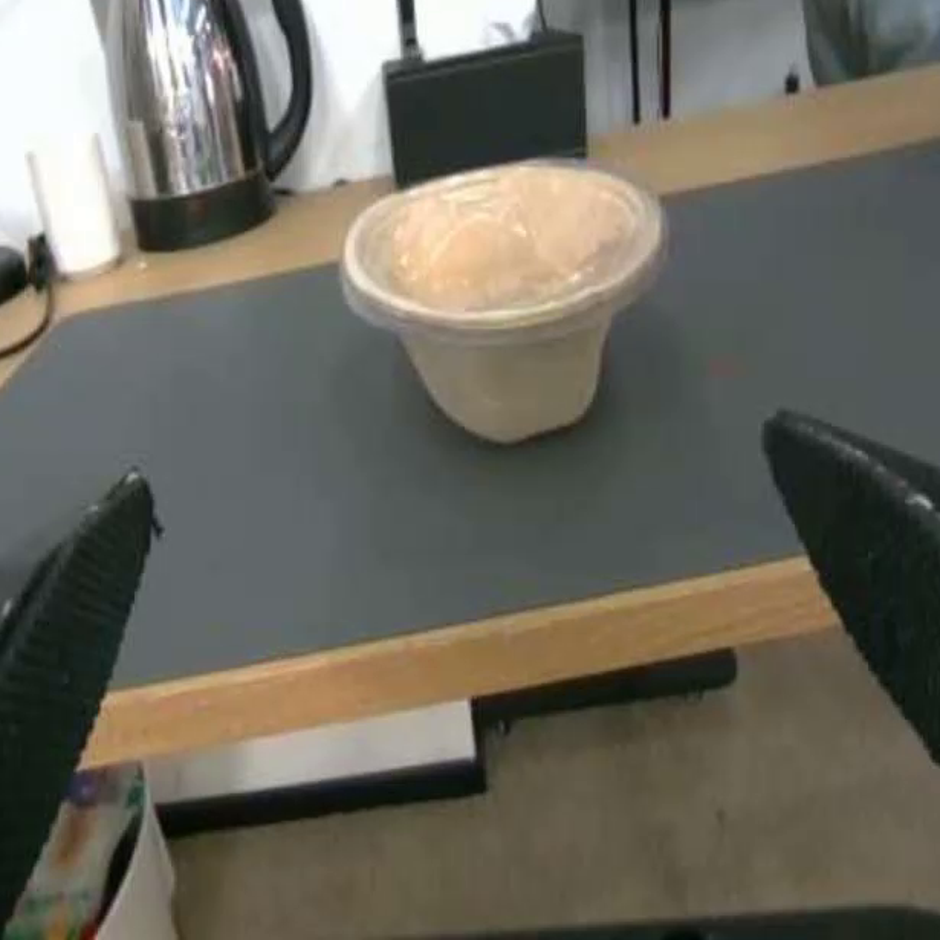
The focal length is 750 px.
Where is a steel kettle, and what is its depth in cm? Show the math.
Pixel: (205, 150)
Edges: (111, 89), (309, 61)
Size in pixels = √((309 - 111)² + (89 - 61)²) = 200 px
Actual size ≈ 19.5 cm
Distance from the camera = focal length × actual size / size in pixels = 750 × 19.5 / 200 = 73.1 cm
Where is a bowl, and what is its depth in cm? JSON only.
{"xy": [500, 272], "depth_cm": 41.3}
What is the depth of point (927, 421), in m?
0.290
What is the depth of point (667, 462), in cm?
29.6
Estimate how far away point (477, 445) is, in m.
0.333
